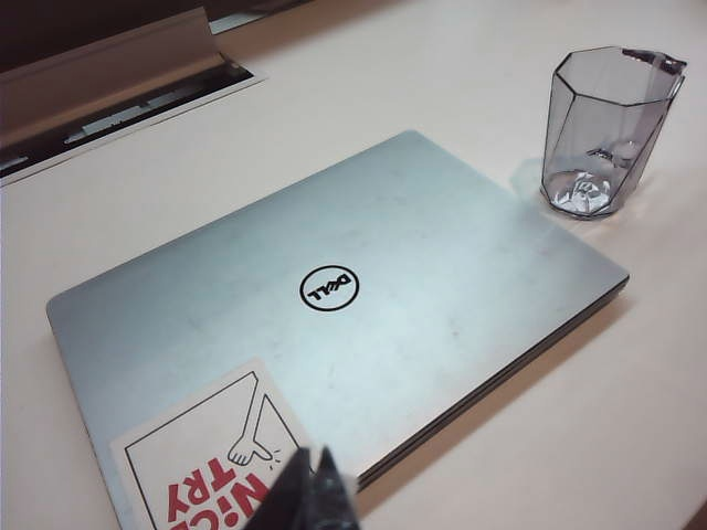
Prompt: 40 millimeters wide hole, the cup pass or not
True or false?
Response: False

